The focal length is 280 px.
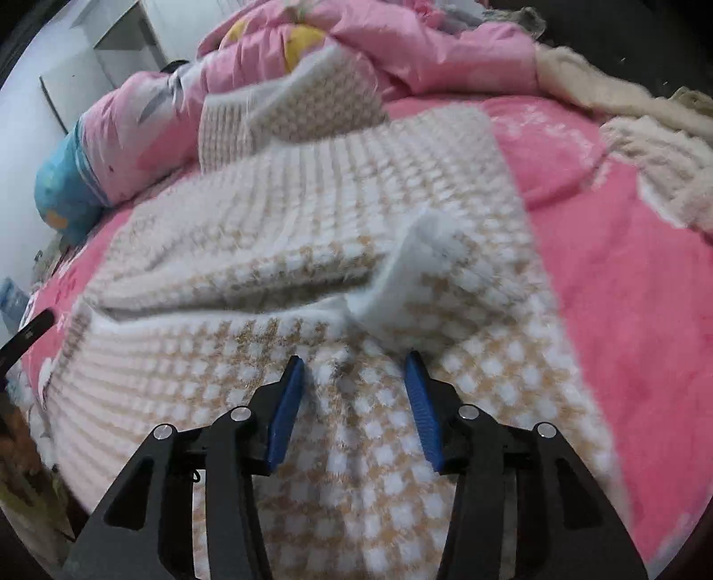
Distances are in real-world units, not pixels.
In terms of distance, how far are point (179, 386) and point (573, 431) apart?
0.169 meters

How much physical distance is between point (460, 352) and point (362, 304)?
0.142 ft

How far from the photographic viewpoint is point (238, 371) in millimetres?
111

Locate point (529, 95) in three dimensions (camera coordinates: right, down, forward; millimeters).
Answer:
(278, -319, 281)

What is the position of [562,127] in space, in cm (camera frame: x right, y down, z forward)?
(25.7, -20.9, 21.6)

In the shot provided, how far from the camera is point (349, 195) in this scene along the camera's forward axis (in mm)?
153

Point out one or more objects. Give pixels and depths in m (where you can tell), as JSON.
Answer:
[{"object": "quilt", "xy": [401, 40]}, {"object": "pink blanket", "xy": [624, 277]}, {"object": "checked sweater", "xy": [338, 222], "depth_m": 0.136}]

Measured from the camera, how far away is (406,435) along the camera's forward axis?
3.57 inches

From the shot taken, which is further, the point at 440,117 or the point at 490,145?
the point at 440,117

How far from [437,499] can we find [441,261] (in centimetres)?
8.6

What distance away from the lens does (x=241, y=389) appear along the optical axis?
4.24 inches

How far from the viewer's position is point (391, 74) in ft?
1.041

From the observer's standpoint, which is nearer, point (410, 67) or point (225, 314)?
point (225, 314)

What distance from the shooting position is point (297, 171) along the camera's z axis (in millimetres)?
184

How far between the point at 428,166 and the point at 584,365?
136 millimetres

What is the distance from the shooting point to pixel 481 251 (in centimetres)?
10.0

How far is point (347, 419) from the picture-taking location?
9.7 cm

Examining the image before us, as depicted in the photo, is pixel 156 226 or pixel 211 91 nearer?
pixel 156 226
